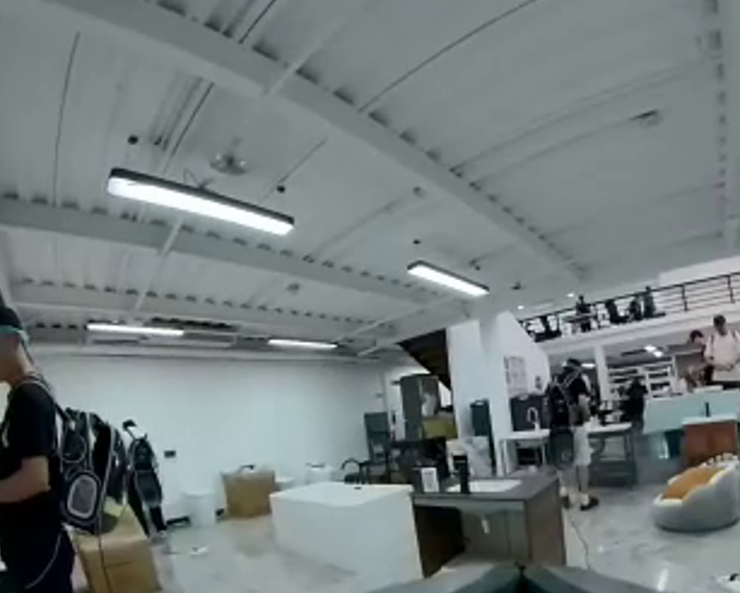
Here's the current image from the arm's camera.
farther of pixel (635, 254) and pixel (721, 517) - pixel (635, 254)
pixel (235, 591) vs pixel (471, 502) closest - pixel (471, 502)
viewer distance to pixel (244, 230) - 3.52 metres
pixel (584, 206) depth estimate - 2.99 metres
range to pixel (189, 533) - 4.61 metres
